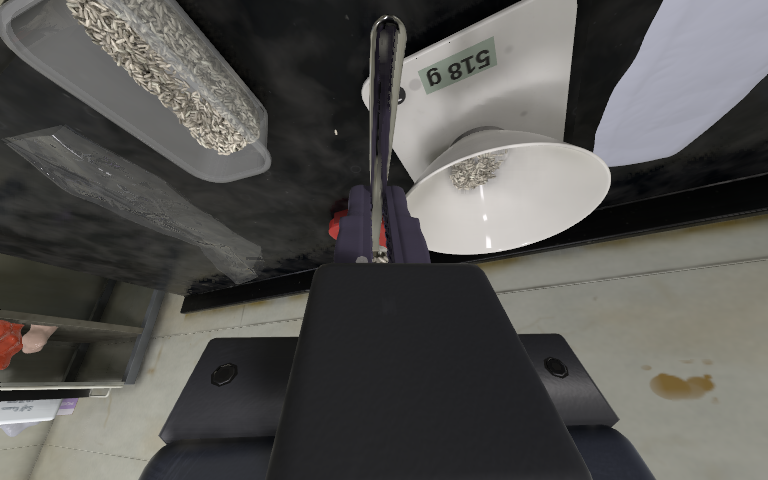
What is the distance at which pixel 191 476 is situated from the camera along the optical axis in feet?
0.135

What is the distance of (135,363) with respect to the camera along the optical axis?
84.5cm

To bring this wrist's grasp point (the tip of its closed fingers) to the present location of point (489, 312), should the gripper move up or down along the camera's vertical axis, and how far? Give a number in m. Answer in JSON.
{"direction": "down", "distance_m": 0.035}

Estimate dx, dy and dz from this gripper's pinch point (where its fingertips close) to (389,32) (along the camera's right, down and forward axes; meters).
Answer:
(0.006, -0.047, -0.069)

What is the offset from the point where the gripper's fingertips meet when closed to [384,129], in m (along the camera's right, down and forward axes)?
(0.004, -0.025, -0.039)

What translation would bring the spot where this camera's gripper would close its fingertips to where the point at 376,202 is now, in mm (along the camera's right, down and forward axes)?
(0, 4, -10)

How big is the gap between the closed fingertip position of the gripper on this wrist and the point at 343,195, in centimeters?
26.1

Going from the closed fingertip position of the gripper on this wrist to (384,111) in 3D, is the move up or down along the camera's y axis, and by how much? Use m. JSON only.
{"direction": "up", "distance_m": 0.031}

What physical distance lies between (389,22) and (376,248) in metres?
0.121

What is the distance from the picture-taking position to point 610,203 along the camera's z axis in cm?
44.9

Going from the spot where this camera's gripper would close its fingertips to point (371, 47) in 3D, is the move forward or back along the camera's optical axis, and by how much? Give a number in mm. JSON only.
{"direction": "back", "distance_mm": 65}

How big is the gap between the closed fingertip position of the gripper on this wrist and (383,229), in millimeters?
291

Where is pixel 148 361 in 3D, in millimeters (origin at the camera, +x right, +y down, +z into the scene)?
(-716, 369, 860)

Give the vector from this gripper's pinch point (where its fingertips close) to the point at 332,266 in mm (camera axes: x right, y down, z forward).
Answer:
(-5, 29, -117)

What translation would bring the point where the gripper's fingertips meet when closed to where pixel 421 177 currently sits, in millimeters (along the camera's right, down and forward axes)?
(36, -28, 71)

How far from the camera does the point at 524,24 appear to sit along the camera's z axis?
0.204 metres

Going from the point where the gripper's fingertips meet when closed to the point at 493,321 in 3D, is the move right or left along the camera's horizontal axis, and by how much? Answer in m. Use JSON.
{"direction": "right", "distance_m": 0.020}

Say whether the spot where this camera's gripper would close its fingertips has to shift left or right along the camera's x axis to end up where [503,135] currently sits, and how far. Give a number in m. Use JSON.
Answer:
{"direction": "right", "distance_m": 0.097}
